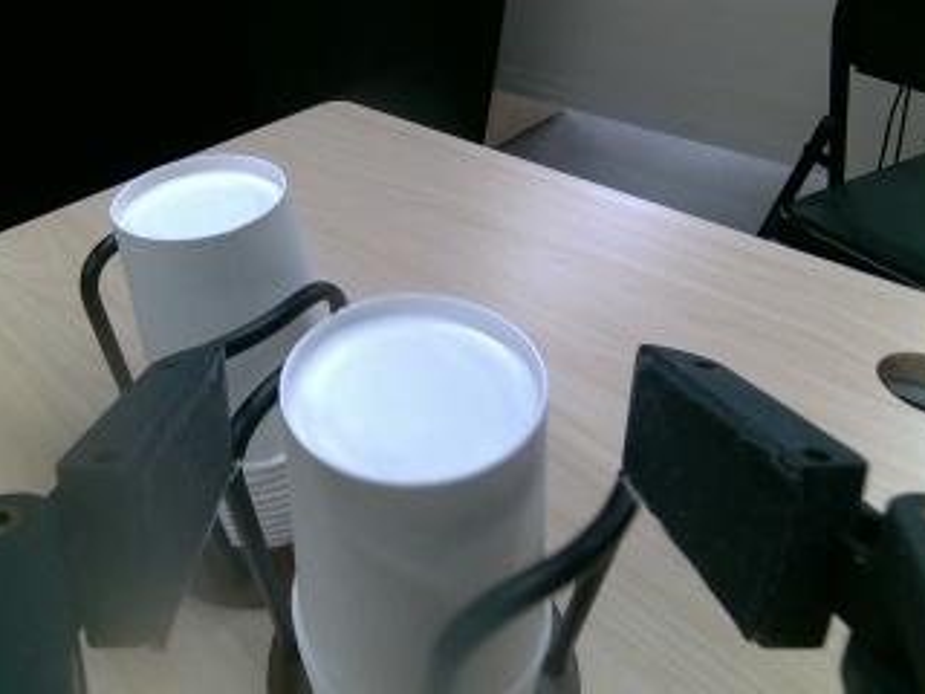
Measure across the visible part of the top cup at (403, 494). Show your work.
Real size ≈ 5.4 cm
Endpoints: (290, 494), (544, 494)
Apparent size = 544 - 290 = 254 px
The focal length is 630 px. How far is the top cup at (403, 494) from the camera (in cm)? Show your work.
Depth = focal length × real size / apparent size = 630 × 5.4 / 254 = 13.4 cm
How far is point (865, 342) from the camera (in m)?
0.344
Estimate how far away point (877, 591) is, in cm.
6.1
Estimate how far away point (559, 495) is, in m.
0.281
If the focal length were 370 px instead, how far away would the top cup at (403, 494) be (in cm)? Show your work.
Depth = focal length × real size / apparent size = 370 × 5.4 / 254 = 7.9 cm
